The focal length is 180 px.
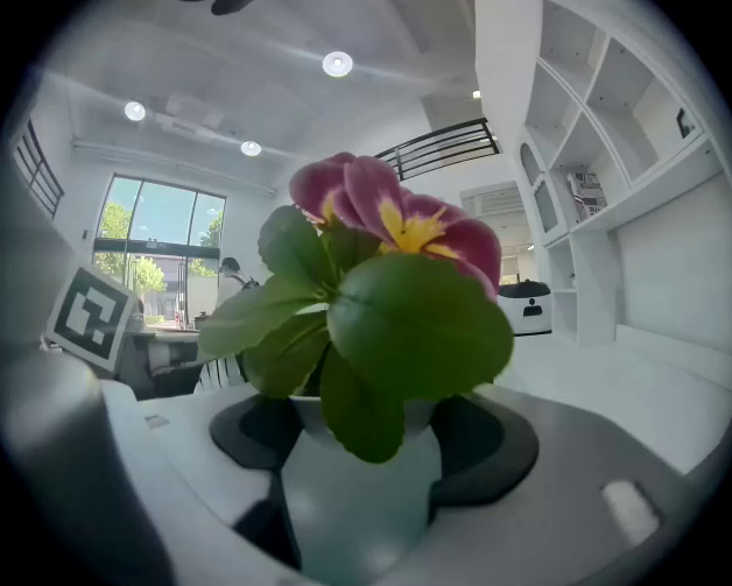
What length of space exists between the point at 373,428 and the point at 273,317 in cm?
7.2

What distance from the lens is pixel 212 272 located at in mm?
3632

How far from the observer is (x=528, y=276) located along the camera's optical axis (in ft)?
12.46

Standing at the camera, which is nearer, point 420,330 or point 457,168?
point 420,330

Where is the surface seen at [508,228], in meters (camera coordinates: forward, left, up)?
(3.045, -3.108, 1.383)

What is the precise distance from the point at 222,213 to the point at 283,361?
5.43 meters

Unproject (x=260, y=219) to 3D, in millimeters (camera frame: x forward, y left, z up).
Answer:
(4261, 2950, 2027)

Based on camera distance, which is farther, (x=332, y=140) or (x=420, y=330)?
(x=332, y=140)

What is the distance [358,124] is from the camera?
2808mm

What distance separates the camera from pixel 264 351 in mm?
82

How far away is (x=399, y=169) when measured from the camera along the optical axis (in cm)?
242.8

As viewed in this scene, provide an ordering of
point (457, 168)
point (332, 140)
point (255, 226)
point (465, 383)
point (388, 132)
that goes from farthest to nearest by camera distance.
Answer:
point (255, 226) → point (332, 140) → point (388, 132) → point (457, 168) → point (465, 383)

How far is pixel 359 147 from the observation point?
2.95m

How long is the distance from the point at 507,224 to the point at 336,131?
4.20 meters

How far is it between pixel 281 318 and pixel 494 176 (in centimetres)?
262.9

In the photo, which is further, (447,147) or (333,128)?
(333,128)

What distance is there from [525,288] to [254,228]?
18.219 ft

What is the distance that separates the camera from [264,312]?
7.8 centimetres

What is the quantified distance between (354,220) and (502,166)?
8.730 ft

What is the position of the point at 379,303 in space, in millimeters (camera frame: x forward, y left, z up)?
(68, -5, -4)

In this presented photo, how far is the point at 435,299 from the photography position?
0.211ft

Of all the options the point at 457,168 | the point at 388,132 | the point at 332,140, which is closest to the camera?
the point at 457,168

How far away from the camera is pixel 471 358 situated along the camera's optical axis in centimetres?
6.1
